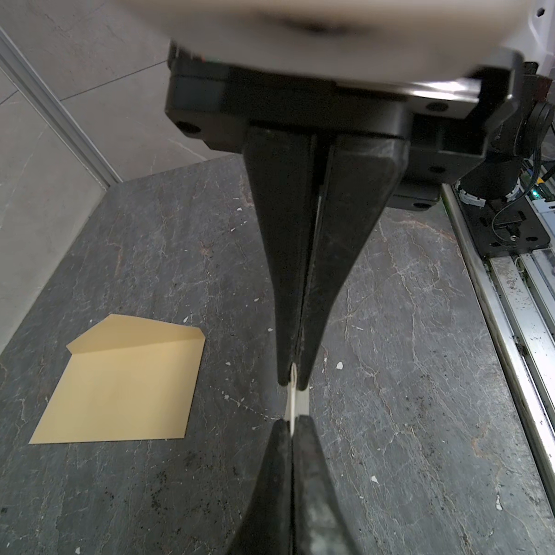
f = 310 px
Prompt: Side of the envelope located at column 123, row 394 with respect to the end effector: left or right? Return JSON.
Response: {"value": "left"}

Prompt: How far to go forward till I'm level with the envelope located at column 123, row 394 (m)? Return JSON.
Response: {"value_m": 0.218}

